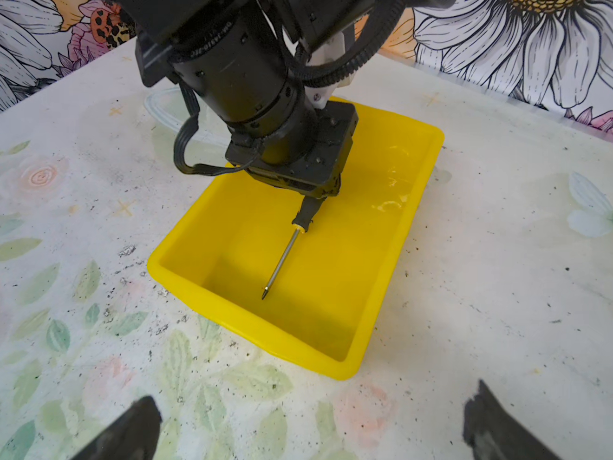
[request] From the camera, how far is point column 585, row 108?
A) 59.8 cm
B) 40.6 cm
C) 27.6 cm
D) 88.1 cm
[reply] B
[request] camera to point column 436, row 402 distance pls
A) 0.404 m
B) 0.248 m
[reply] B
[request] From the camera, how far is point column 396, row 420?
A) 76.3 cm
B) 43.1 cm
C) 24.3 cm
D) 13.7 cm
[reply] C
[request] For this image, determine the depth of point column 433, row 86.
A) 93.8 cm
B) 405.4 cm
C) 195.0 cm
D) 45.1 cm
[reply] D
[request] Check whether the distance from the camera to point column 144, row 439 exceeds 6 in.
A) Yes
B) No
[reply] B
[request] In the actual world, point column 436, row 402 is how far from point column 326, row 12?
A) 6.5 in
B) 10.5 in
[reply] B
